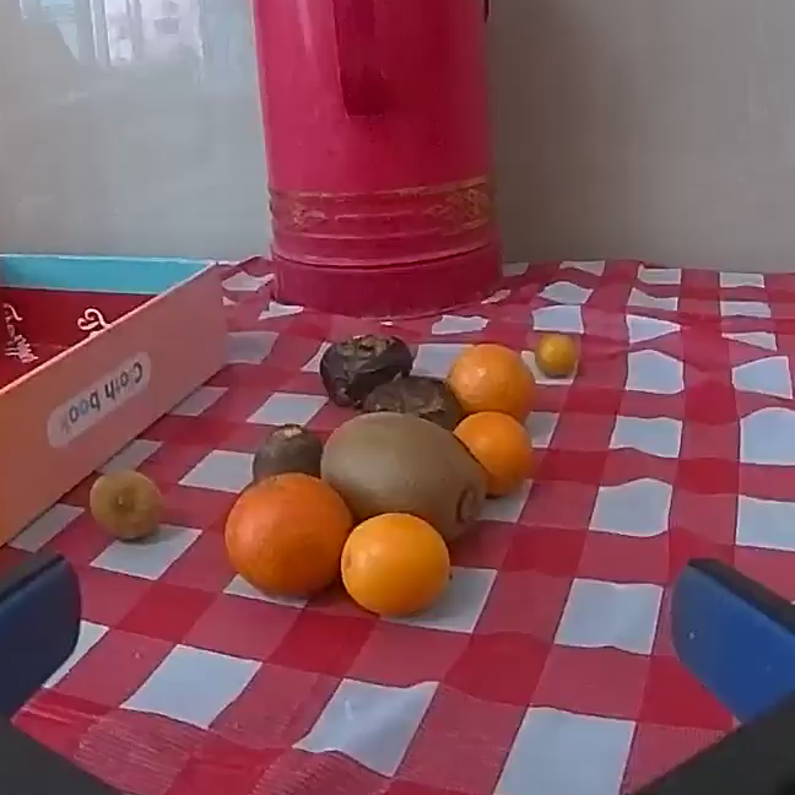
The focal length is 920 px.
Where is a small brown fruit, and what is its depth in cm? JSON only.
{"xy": [126, 503], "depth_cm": 32.3}
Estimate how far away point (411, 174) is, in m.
0.525
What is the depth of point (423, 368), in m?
0.466
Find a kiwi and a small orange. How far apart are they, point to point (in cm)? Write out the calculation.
Kiwi: at (385, 459), depth ~ 30.0 cm
Small orange: at (391, 558), depth ~ 27.1 cm
Gap in the image plane ~ 2.7 cm
Depth gap = 30.0 - 27.1 = 2.9 cm
Distance = sqrt(gap in the image plane**2 + depth gap**2) = sqrt(2.7**2 + 2.9**2) = 4.0 cm
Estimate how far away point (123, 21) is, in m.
0.713
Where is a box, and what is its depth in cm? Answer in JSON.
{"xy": [98, 349], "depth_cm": 37.9}
